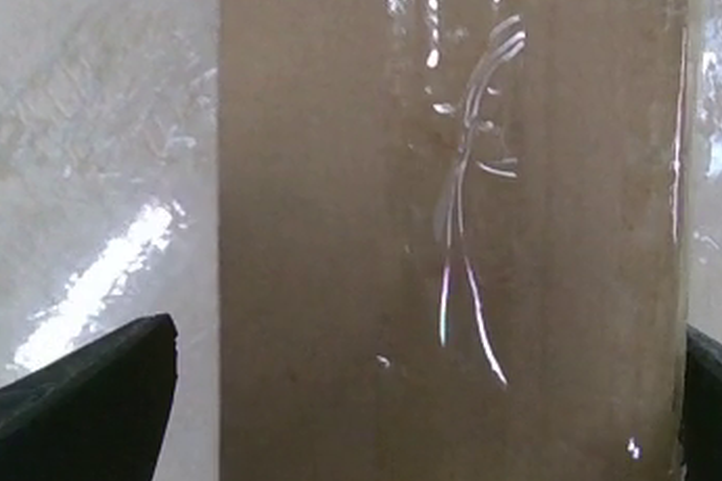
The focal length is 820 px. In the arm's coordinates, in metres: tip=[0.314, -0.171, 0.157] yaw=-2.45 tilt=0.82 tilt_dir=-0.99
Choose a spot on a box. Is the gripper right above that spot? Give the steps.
Box: at (453, 218)
Where the gripper would land: (410, 335)
Offset right in the picture ≈ 0.002 m
Offset up in the picture ≈ 0.023 m
Picture right, in the arm's axes = (cos(yaw), sin(yaw)) = (cos(-2.45), sin(-2.45)) = (-0.770, -0.638)
Picture up, in the arm's axes = (-sin(yaw), cos(yaw)) = (0.638, -0.770)
Move = offset right * picture right + offset up * picture up = 0.002 * (-0.770, -0.638) + 0.023 * (0.638, -0.770) = (0.013, -0.019) m
New position = tip + move = (0.314, -0.171) + (0.013, -0.019) = (0.327, -0.190) m
Distance to move = sqrt(0.013^2 + (-0.019)^2) = 0.023 m
Lined up (within 0.02 m)? 0.023 >= 0.02, so no
